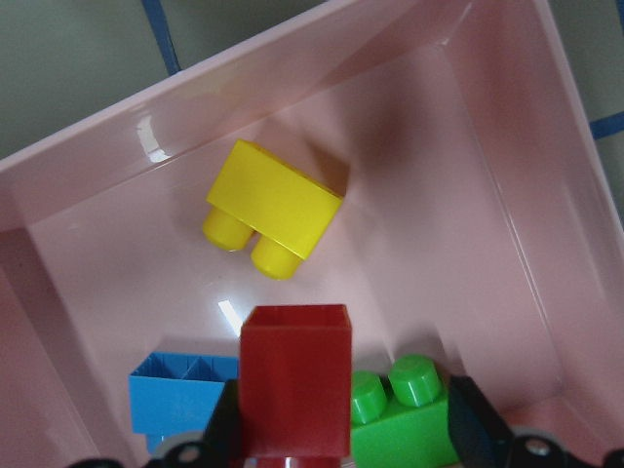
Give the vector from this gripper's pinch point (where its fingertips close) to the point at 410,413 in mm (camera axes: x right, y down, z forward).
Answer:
(40, 40, 86)

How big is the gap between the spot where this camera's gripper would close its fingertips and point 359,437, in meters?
0.107

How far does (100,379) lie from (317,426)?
21.0cm

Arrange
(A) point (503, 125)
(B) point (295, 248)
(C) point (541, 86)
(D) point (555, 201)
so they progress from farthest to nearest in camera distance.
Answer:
(B) point (295, 248) > (A) point (503, 125) > (D) point (555, 201) > (C) point (541, 86)

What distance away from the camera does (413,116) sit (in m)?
0.251

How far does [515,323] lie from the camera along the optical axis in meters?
0.265

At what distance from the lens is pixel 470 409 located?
0.130 meters

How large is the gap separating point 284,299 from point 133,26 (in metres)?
0.182

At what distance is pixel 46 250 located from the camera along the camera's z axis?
283mm

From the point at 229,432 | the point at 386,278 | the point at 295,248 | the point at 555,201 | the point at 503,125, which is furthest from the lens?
the point at 386,278

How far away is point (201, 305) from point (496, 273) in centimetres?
17.8

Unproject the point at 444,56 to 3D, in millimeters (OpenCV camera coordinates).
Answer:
(69, -95, 245)

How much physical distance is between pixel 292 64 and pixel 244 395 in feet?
0.438

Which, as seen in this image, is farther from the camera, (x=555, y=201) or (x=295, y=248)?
(x=295, y=248)

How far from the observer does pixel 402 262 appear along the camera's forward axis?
10.43 inches

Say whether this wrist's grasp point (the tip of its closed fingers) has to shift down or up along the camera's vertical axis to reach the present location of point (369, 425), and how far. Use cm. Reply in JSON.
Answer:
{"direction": "down", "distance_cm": 4.8}

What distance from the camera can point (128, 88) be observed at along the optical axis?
10.46 inches

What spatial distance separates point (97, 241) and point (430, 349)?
214 millimetres

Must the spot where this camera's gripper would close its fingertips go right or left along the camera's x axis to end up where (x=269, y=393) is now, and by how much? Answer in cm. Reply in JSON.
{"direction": "left", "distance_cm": 2.6}

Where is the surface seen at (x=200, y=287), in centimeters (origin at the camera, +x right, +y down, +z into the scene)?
(-7.3, 3.5, 27.8)

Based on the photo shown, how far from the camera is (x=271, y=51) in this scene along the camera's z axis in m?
0.167

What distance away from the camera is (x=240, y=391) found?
0.135 meters

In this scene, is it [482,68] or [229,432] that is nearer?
[229,432]

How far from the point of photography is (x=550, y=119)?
16.8 centimetres

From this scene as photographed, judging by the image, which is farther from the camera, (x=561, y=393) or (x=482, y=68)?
(x=561, y=393)

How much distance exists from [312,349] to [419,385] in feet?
0.428

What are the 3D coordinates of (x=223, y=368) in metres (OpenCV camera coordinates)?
(-0.058, 0.085, 0.279)
